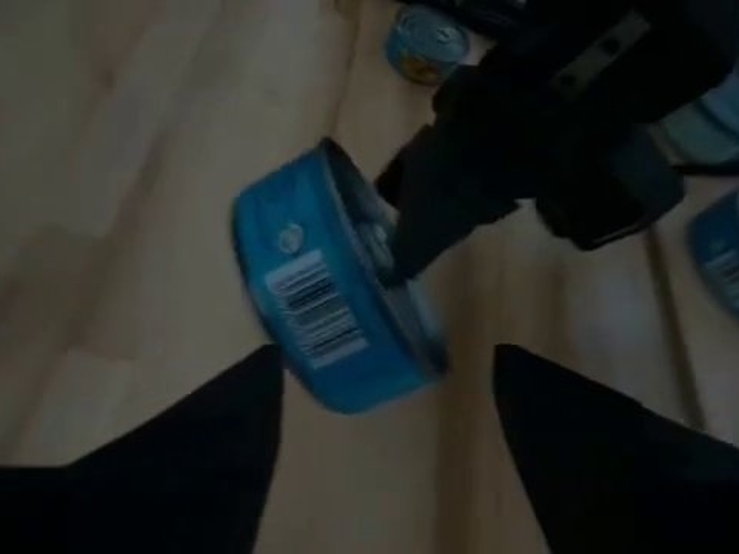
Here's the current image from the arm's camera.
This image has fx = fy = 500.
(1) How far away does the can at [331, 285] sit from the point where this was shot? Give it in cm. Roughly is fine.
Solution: 13
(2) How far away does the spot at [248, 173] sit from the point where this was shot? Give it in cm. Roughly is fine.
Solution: 39
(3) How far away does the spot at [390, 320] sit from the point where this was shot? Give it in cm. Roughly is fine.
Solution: 13
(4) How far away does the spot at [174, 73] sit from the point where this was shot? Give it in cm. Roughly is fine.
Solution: 42
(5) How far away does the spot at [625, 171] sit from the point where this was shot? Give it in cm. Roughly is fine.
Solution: 23
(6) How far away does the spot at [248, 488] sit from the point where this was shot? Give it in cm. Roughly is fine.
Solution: 8
